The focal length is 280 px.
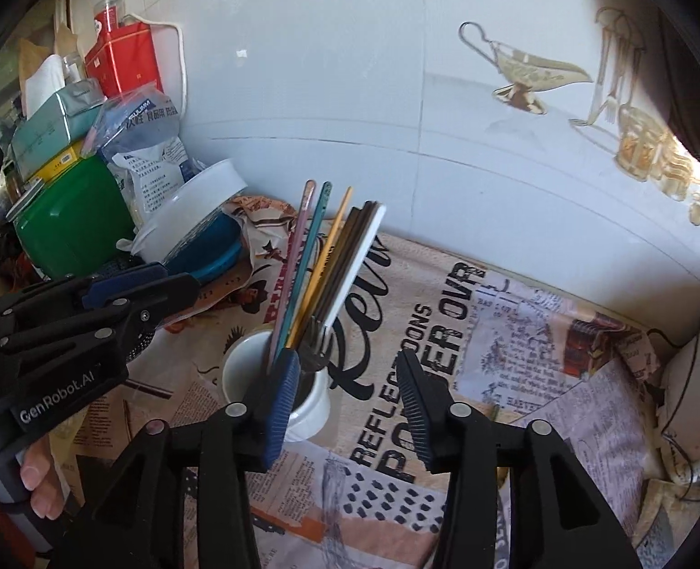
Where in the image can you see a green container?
(67,220)

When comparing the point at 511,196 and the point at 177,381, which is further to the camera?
the point at 177,381

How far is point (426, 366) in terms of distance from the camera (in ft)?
0.981

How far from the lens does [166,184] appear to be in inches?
11.33

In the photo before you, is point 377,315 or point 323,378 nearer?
point 323,378

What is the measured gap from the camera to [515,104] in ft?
0.621

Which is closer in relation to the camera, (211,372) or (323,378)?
(323,378)

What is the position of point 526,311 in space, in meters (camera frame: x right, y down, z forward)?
(0.248, 0.037, 0.337)

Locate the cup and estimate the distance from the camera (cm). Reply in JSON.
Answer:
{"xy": [244, 374], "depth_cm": 22.7}

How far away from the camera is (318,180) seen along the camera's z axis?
360 millimetres

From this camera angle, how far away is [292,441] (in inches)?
9.73

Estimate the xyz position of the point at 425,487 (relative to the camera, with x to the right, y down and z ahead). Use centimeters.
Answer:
(7.4, 19.6, 21.3)

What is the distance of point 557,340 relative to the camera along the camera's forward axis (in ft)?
0.996

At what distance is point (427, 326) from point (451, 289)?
0.072 meters

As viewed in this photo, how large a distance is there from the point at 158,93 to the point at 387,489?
58.8cm

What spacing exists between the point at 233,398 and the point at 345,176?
0.283 meters

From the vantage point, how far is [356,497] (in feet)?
0.692

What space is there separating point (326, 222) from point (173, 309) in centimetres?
27.4

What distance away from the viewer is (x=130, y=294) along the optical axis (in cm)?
9.4
